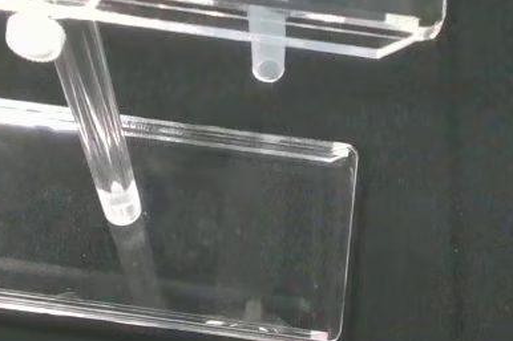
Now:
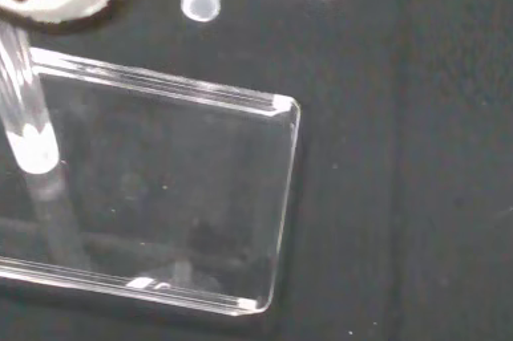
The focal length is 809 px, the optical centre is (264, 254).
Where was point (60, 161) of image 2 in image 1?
[142, 212]
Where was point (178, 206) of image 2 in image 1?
[250, 248]
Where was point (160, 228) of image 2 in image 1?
[234, 270]
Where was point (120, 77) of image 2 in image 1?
[192, 135]
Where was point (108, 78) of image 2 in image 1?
[182, 137]
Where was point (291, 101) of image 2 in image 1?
[349, 147]
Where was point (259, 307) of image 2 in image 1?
[330, 338]
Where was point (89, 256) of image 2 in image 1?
[171, 298]
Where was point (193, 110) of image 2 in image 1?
[260, 161]
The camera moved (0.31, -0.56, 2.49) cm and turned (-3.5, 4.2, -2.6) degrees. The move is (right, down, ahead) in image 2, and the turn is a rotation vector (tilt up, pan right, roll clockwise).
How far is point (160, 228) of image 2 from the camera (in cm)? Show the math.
Same point in image 1: (234, 270)
Lens distortion: small
With the camera's turn undone = (234, 270) rotated by (3.5, -4.2, 2.6) degrees = (175, 218)
Shift in x = 175 - 160 = 15 px
Pixels from centre = 175 - 264 = -89 px
Depth = (focal length * move right - pixels from centre * move ahead) / shift = (809 * 0.31 - (-89) * 2.49) / 15 = (250.79 - (-221.61)) / 15 = 472.4 / 15 = 31.5 cm
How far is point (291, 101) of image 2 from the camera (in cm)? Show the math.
Same point in image 1: (349, 147)
Lens distortion: small
With the camera's turn undone = (349, 147) rotated by (3.5, -4.2, 2.6) degrees = (296, 100)
Shift in x = 296 - 291 = 5 px, too small to triangulate
Estimated depth ~ 35.0 cm
